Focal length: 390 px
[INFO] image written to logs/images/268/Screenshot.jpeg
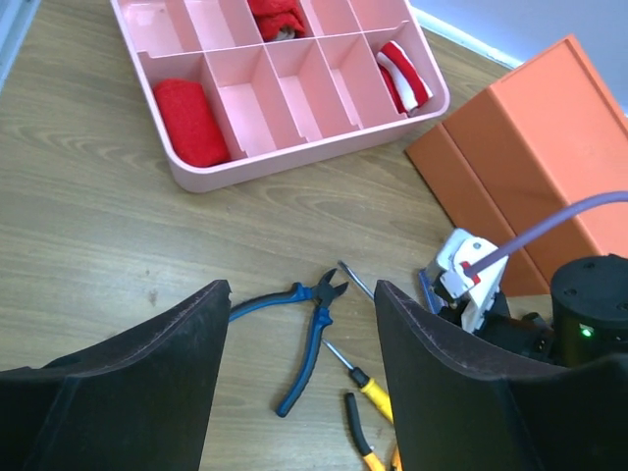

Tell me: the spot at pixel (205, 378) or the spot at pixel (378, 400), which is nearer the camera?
the spot at pixel (205, 378)

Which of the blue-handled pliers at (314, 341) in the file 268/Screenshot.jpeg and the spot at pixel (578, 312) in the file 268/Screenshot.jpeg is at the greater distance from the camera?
the blue-handled pliers at (314, 341) in the file 268/Screenshot.jpeg

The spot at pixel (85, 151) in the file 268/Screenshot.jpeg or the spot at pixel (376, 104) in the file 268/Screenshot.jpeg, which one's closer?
the spot at pixel (85, 151) in the file 268/Screenshot.jpeg

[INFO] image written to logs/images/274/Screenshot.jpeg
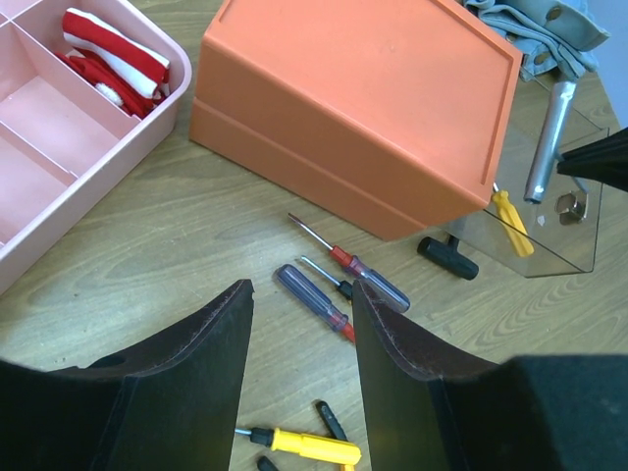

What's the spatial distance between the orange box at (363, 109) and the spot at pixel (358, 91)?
1.3 centimetres

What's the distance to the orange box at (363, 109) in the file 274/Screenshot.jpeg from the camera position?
26.5 centimetres

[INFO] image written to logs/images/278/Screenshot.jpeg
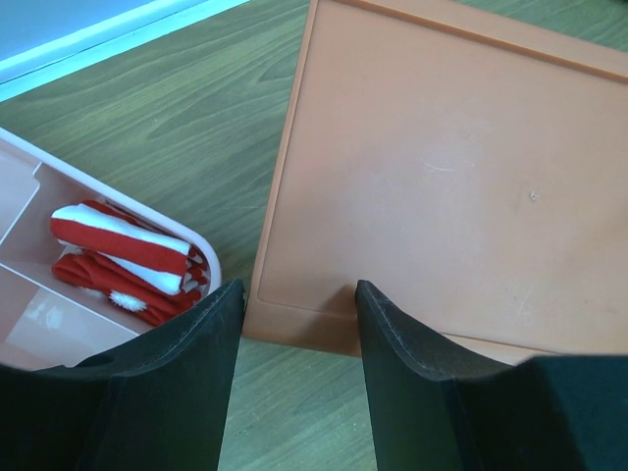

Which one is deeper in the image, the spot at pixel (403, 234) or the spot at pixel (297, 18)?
the spot at pixel (297, 18)

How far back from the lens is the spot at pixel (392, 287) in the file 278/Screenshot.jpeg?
15.5 centimetres

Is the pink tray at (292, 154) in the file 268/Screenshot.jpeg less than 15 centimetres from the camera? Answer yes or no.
no

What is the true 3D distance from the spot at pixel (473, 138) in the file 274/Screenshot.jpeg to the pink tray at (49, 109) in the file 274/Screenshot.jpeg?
35.4 centimetres

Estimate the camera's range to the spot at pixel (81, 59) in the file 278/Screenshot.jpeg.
29.5 centimetres

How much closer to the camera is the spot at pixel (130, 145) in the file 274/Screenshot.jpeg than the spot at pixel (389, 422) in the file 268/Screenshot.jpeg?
13.0 centimetres

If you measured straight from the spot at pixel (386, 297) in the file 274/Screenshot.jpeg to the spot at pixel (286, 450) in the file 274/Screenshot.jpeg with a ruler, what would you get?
17.0 centimetres

